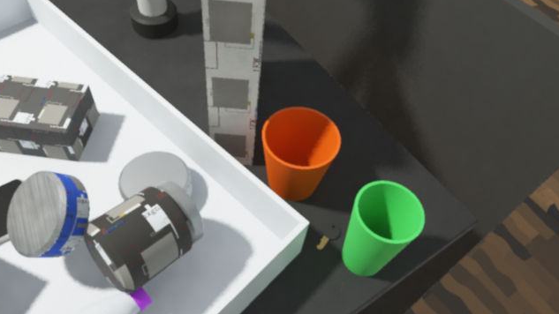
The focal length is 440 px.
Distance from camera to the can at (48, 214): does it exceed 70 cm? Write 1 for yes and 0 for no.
0
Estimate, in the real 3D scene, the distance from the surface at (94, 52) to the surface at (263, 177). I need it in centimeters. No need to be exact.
About 30 cm, straight-line.
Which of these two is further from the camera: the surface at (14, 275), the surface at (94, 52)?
Farther: the surface at (94, 52)
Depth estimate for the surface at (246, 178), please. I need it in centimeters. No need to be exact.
The surface at (246, 178) sits about 49 cm away.
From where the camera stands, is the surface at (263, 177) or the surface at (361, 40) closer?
Closer: the surface at (263, 177)
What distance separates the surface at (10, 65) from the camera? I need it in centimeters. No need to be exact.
Estimated at 65 cm.
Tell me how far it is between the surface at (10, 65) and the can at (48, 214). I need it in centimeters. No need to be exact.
roughly 36 cm
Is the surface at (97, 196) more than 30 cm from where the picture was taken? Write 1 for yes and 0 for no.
1
